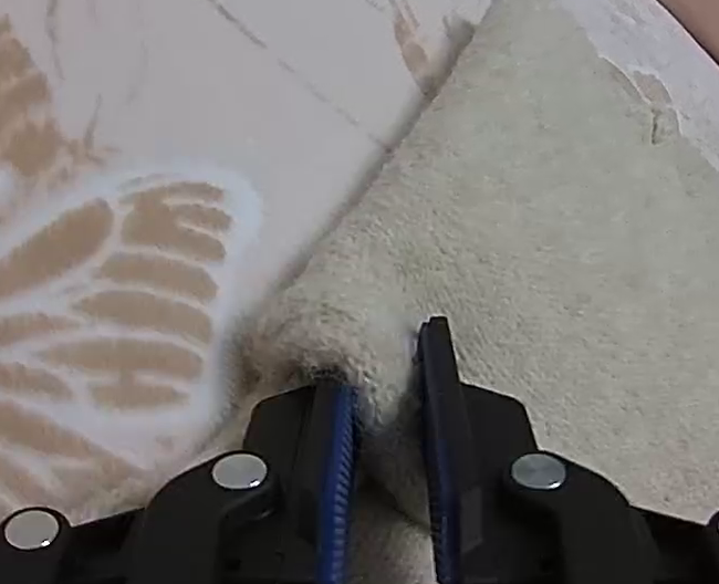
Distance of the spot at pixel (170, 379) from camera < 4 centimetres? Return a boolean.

False

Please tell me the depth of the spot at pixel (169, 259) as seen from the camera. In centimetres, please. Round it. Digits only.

11

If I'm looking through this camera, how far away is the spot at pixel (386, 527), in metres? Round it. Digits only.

0.11

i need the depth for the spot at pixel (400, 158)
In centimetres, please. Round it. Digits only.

16

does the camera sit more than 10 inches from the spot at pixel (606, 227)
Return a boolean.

False

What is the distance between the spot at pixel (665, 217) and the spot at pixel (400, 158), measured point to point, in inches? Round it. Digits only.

6

